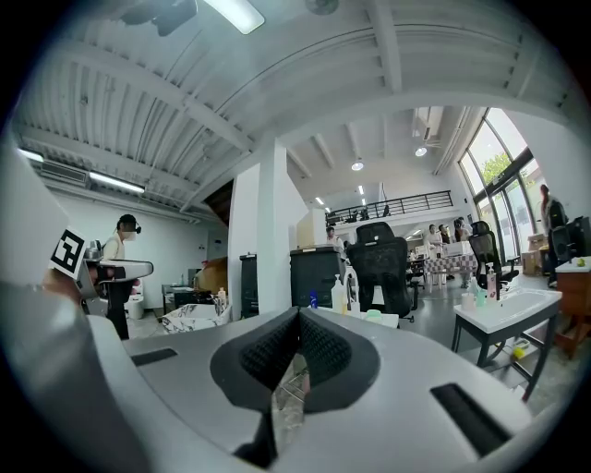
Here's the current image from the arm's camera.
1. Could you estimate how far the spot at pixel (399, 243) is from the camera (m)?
0.923 metres
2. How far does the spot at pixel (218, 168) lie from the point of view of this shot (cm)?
204.1 centimetres
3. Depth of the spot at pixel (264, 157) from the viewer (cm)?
147.2 centimetres
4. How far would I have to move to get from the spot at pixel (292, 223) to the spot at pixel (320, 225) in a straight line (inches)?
29.8 inches
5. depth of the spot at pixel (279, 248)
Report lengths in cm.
126.2 centimetres
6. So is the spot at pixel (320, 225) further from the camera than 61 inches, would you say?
yes
